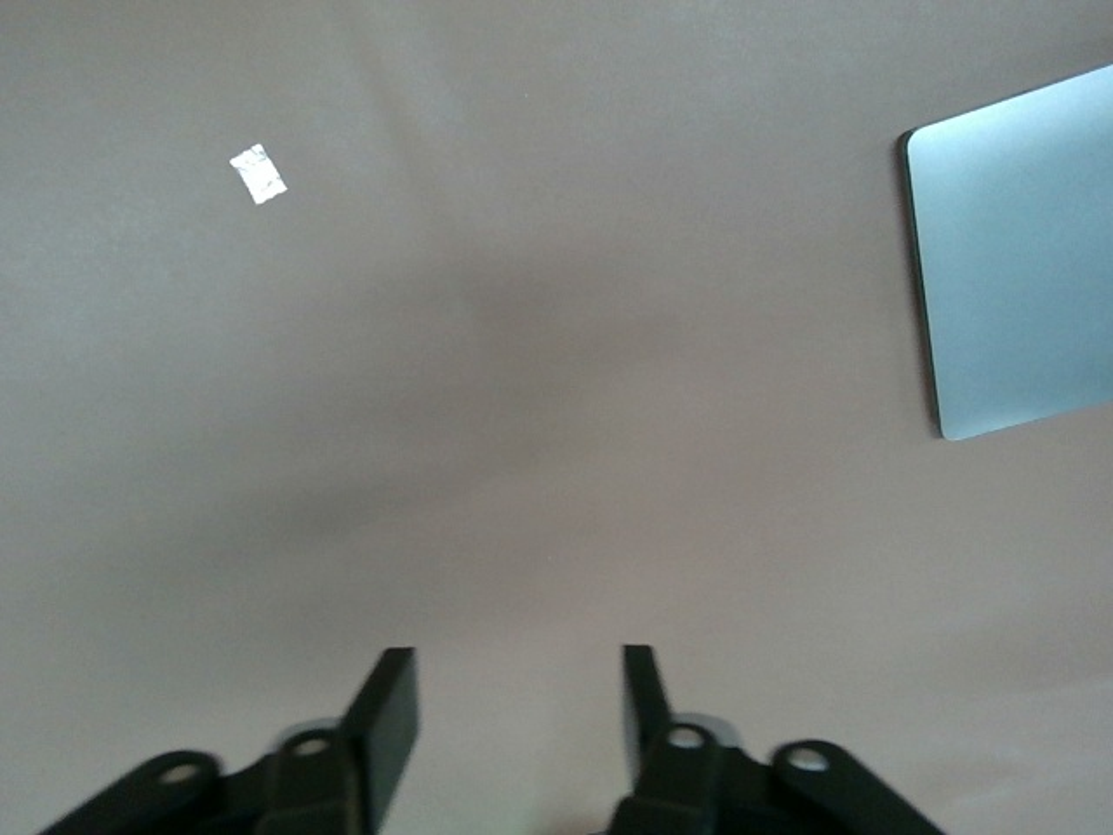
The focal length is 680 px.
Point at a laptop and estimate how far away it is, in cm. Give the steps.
Location: (1016, 260)
Edge pixels: (1005, 100), (1039, 420)
Size in pixels = √((1039 − 1005)² + (420 − 100)²) = 322 px
True size ≈ 21.1 cm
Distance from the camera = focal length × true size / size in pixels = 680 × 21.1 / 322 = 44.6 cm
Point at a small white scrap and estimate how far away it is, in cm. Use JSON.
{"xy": [259, 176], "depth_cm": 41.5}
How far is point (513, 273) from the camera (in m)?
0.435
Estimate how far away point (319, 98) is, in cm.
39.7
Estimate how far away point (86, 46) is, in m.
0.388
